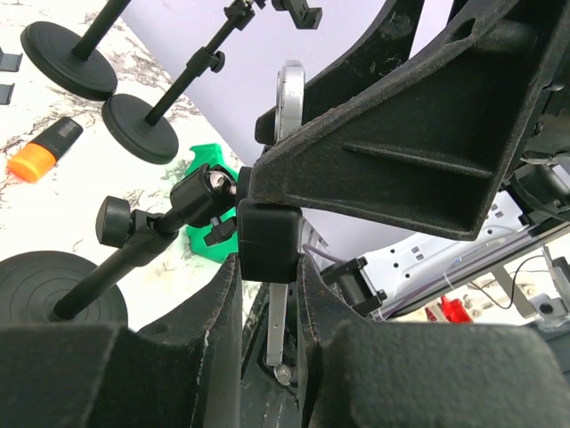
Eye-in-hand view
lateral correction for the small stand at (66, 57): left
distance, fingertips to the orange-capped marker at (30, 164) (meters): 0.28
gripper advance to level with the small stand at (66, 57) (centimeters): 34
